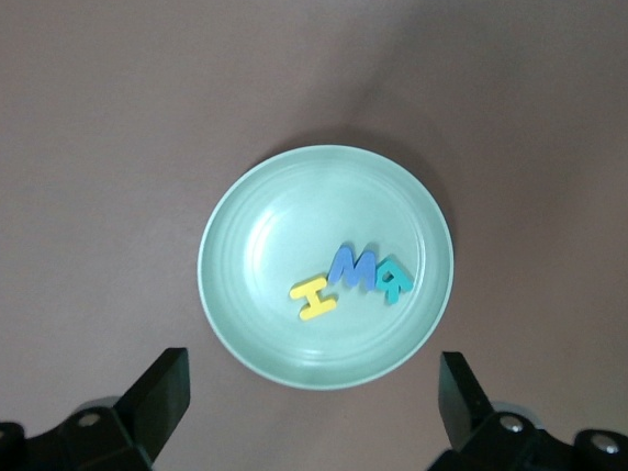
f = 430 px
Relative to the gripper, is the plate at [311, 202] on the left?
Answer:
yes
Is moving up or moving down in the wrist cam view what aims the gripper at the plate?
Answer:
up
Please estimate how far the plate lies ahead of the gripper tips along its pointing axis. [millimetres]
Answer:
181 mm
